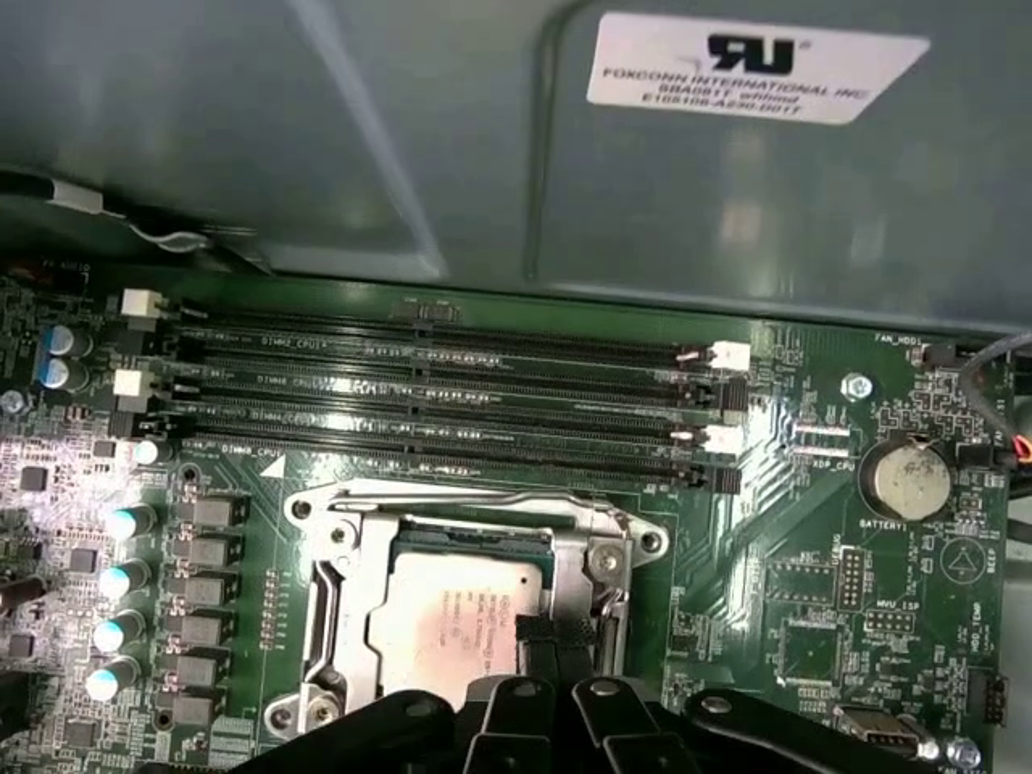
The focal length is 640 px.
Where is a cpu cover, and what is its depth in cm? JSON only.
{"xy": [371, 571], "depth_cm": 16.4}
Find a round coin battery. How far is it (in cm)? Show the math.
Position in the image: (903, 474)
Edge pixels: (895, 517), (916, 436)
Apparent size = √((916 − 895)² + (517 − 436)²) = 84 px
True size ≈ 2.2 cm
Depth = focal length × true size ÷ apparent size = 640 × 2.2 ÷ 84 = 16.8 cm
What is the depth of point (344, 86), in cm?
7.8
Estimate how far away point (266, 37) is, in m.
0.071
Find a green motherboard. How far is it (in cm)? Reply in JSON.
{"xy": [790, 647], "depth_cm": 16.9}
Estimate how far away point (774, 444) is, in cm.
17.1
